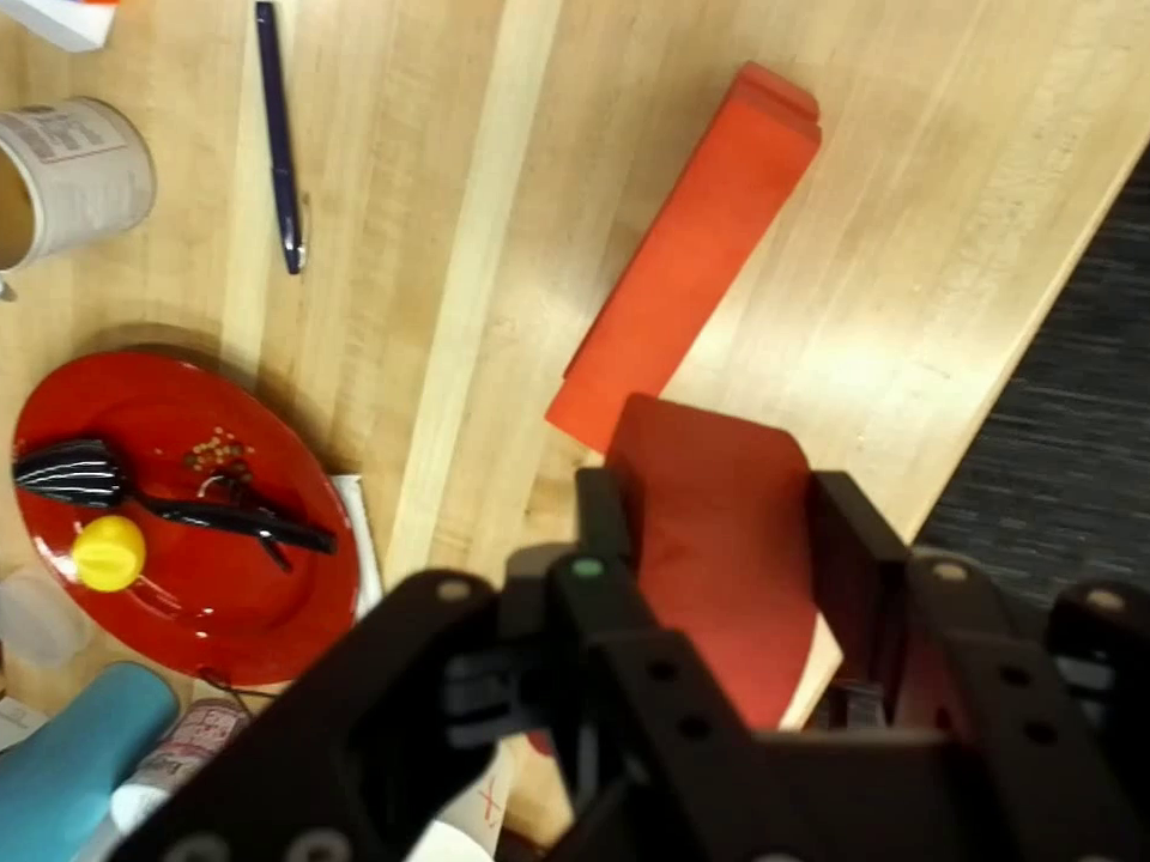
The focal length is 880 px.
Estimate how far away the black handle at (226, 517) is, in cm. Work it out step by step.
Actual size ~ 13.0 cm
Endpoints: (140, 499), (334, 541)
Size in pixels = sqrt((334 - 140)**2 + (541 - 499)**2) = 198 px
Distance = focal length * actual size / size in pixels = 880 * 13.0 / 198 = 57.8 cm
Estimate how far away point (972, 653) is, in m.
0.100
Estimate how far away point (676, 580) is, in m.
0.152
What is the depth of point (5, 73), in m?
0.488
